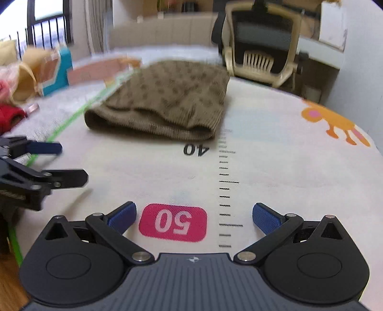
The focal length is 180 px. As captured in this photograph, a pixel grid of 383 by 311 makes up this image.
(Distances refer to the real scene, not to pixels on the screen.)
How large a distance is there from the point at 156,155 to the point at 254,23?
3.648 feet

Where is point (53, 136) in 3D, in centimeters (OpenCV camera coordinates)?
(-20.0, -3.8, 19.2)

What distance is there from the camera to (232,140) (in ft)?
0.597

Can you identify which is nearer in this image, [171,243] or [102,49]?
[171,243]

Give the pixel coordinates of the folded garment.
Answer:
(162,99)

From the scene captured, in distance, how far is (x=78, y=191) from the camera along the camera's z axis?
117mm

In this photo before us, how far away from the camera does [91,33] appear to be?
1.759 meters

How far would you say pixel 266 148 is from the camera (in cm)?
17.5

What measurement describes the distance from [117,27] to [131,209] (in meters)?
2.357

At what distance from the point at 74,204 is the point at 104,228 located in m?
0.063

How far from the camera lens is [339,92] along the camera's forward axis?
0.965 m

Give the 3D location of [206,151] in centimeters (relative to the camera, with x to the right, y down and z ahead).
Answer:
(1.1, -1.1, 16.9)

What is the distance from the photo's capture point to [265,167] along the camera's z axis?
0.155 metres

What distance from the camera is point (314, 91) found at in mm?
1410

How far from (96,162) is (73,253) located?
0.391 feet

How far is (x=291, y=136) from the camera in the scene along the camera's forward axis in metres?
0.196

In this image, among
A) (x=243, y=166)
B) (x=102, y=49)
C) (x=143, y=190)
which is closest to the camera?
(x=143, y=190)

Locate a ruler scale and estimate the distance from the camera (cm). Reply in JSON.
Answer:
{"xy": [225, 191], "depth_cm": 13.5}

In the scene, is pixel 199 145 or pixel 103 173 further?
pixel 199 145
